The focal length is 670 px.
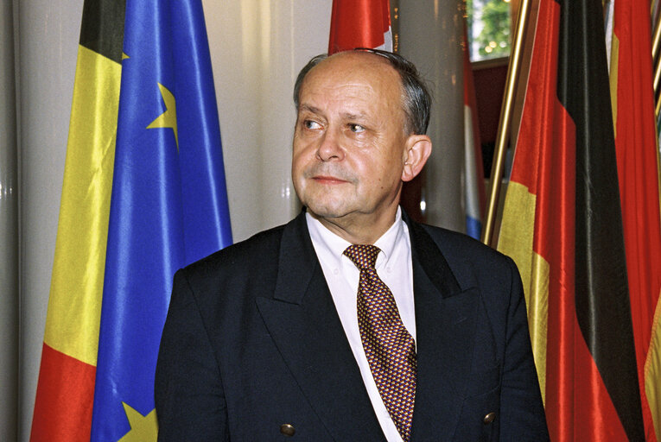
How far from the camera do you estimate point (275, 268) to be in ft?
4.97

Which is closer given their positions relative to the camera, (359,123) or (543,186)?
(359,123)

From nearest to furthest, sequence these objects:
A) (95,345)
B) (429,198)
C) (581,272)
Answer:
(95,345)
(581,272)
(429,198)

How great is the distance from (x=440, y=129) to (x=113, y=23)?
1397mm

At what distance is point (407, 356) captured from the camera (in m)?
1.46

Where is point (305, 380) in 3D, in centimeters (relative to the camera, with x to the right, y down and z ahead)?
(-5, 32, 136)

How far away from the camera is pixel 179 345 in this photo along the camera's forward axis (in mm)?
1353

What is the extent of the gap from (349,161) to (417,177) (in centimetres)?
126

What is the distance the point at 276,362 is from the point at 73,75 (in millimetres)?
1190

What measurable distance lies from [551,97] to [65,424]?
180cm

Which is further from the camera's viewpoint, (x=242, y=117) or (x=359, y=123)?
(x=242, y=117)

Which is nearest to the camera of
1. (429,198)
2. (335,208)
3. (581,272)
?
(335,208)

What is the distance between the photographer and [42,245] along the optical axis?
6.74 feet

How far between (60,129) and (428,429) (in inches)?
55.1

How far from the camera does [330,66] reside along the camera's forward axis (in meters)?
1.57

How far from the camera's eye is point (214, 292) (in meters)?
1.42

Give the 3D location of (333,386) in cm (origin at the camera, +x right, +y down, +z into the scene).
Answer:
(1, 33, 136)

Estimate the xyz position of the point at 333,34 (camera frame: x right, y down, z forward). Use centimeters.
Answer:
(1, -63, 228)

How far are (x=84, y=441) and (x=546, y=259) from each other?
1519mm

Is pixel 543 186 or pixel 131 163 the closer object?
pixel 131 163

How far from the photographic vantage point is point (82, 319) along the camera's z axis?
6.00 ft

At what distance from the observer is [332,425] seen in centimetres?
133

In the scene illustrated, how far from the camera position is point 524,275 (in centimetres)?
227
